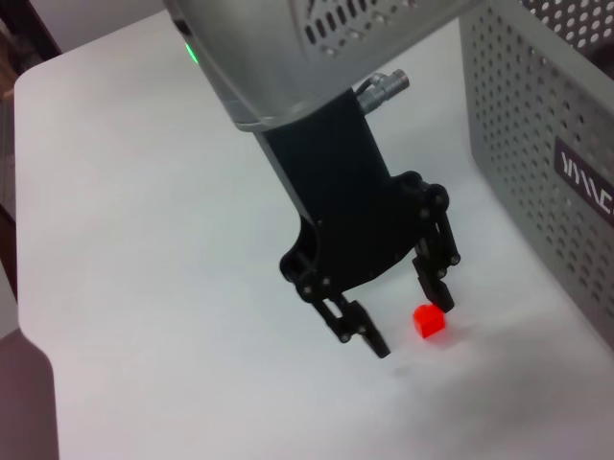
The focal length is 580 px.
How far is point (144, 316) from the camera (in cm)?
41.3
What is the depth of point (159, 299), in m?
0.420
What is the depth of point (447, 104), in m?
0.473
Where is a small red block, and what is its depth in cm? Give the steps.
Location: (430, 320)
Edge pixels: (422, 305), (436, 333)
Apparent span = sqrt((436 - 422)**2 + (333 - 305)**2) = 31 px
Physical span ~ 1.9 cm
Depth = focal length * physical span / apparent span = 580 * 1.9 / 31 = 35.5 cm
